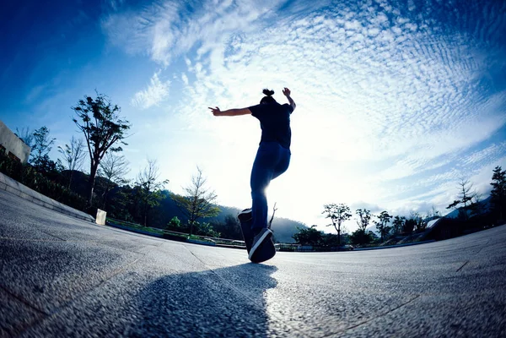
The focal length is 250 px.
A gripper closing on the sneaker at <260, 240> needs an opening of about 0.09 m.
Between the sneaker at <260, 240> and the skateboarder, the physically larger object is the skateboarder.
